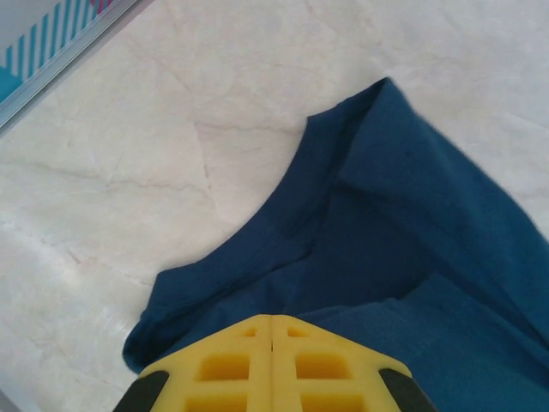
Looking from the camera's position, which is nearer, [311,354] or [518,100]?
[311,354]

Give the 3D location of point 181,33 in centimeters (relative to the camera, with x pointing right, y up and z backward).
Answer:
(-6.5, 12.9, -24.8)

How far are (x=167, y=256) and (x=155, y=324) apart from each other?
44mm

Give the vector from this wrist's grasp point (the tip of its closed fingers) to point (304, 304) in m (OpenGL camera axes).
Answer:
(0.021, -0.027, -0.124)

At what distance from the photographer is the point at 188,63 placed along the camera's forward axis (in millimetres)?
245

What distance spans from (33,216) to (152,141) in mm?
96

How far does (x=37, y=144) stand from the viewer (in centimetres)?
23.5

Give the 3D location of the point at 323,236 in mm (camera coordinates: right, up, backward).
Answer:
(36, -20, -226)

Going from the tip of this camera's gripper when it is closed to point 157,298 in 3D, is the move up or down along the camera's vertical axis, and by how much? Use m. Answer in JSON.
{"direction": "down", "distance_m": 0.023}

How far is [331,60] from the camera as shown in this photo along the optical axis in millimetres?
246

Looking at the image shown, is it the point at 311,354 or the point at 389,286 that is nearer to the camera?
the point at 311,354

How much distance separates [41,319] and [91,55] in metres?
0.189

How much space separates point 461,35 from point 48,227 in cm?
32.9

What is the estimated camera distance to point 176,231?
228 millimetres

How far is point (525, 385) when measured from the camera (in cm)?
21.1

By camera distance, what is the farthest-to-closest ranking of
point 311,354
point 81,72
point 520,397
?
point 81,72 > point 520,397 > point 311,354

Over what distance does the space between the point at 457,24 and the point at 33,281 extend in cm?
35.4

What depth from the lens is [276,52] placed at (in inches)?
9.71

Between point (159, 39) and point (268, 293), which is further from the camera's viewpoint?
point (159, 39)

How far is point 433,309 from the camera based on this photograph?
222mm

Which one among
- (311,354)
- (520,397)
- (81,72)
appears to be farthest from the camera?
(81,72)

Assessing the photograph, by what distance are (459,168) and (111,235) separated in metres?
0.242

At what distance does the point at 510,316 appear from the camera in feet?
0.715

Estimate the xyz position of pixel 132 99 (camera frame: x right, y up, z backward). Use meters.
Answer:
(-0.098, 0.078, -0.241)

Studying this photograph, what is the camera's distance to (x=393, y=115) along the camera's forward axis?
231mm

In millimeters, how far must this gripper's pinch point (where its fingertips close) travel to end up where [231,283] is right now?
127

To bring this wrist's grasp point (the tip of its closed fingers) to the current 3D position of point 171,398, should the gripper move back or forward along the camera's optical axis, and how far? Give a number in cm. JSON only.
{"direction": "back", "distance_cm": 3.7}
